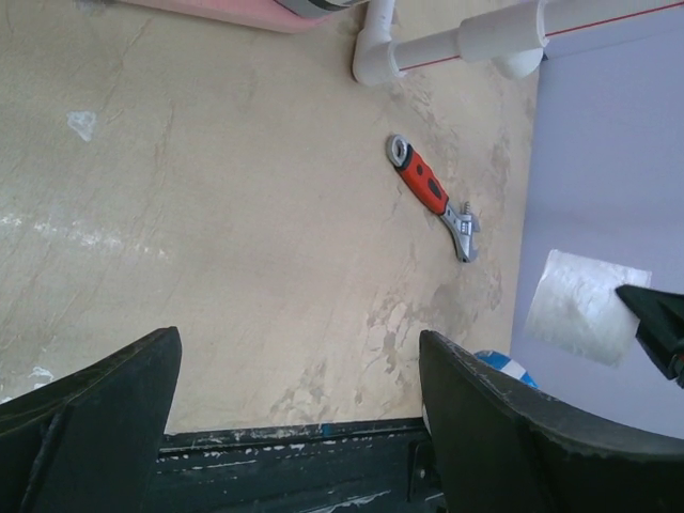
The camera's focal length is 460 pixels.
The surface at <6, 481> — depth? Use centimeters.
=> The camera is 6.2 centimeters from the surface at <6, 481>.
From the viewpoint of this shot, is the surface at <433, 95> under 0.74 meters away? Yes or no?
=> Yes.
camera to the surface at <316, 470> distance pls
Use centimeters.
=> Somewhere near 42.4 centimeters.
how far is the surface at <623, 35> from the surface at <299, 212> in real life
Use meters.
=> I get 0.832 meters.
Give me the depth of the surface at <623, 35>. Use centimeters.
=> It's roughly 88.4 centimeters from the lens.
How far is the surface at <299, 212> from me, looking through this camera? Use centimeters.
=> The depth is 40.1 centimeters.
